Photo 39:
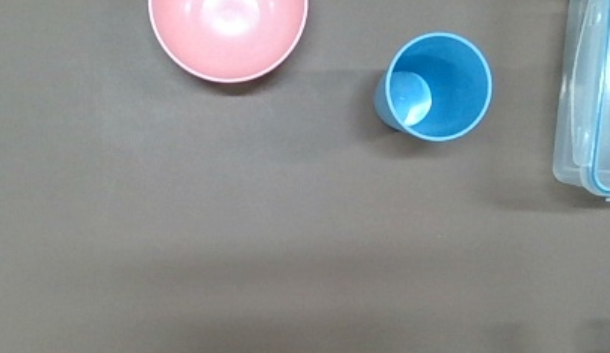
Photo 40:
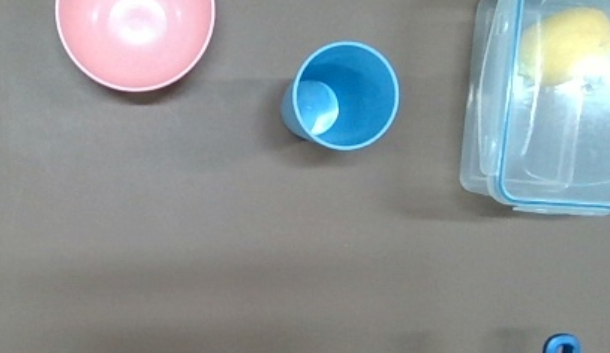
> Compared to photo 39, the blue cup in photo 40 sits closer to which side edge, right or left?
left
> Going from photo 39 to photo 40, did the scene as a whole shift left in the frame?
yes
